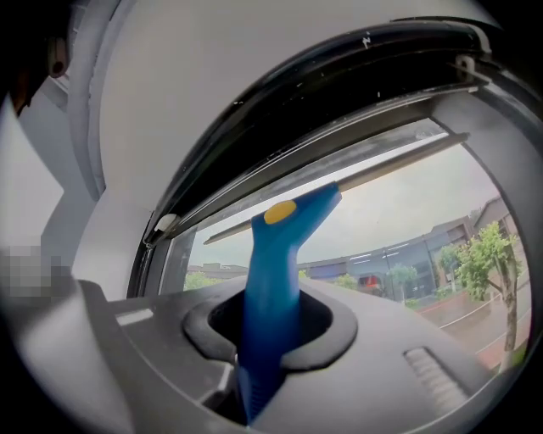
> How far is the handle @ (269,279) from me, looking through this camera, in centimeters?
7.1
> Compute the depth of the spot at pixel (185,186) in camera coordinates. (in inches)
4.7
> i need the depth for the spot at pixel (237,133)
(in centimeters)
8.0
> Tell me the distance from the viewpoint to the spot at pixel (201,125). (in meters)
0.183
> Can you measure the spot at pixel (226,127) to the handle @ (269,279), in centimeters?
10.4
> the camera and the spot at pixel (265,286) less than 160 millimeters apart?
Yes.
